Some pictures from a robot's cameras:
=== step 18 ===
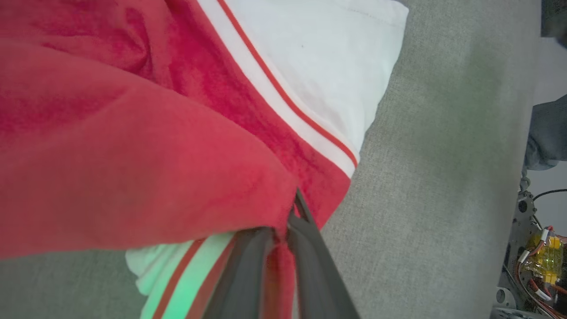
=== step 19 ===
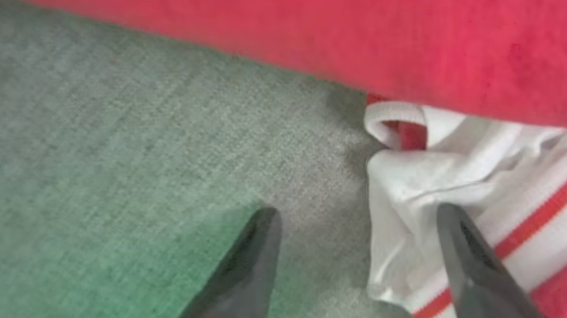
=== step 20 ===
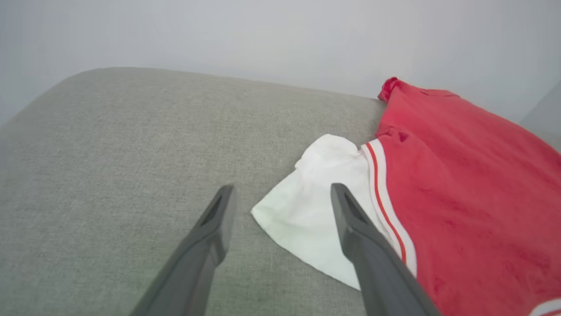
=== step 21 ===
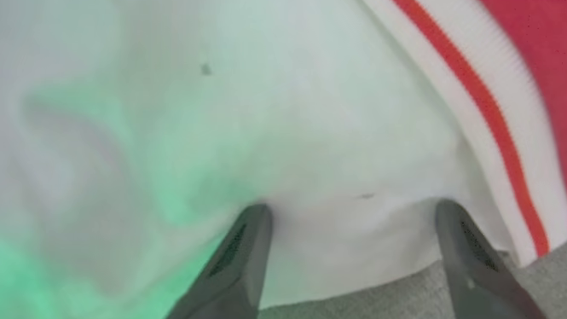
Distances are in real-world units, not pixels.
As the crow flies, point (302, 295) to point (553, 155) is eight centimetres.
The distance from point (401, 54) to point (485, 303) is six centimetres.
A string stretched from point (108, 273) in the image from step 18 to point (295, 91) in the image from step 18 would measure sixteen centimetres.
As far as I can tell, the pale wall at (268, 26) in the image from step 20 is forty-three centimetres from the camera.
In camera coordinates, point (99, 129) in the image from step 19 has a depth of twelve centimetres.
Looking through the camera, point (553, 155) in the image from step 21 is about ten centimetres away.
